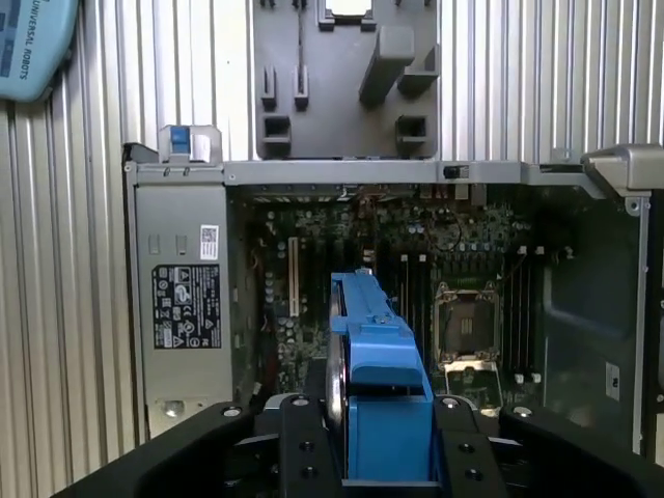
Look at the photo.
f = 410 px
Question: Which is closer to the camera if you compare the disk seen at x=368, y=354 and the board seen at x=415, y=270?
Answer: Between the disk seen at x=368, y=354 and the board seen at x=415, y=270, the one that comes first in depth is the disk.

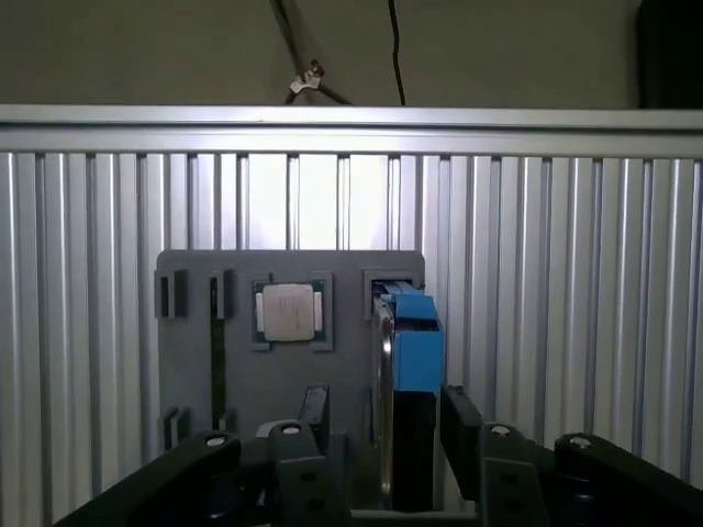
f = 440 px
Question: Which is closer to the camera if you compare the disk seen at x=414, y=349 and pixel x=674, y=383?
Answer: Between the disk seen at x=414, y=349 and pixel x=674, y=383, the one that comes first in depth is the disk seen at x=414, y=349.

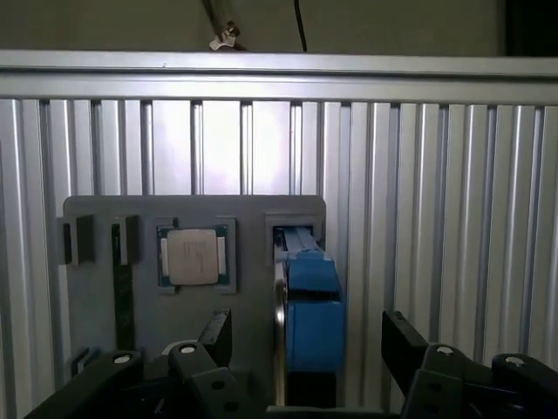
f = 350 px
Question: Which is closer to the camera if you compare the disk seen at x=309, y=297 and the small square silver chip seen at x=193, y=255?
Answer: Between the disk seen at x=309, y=297 and the small square silver chip seen at x=193, y=255, the one that comes first in depth is the disk.

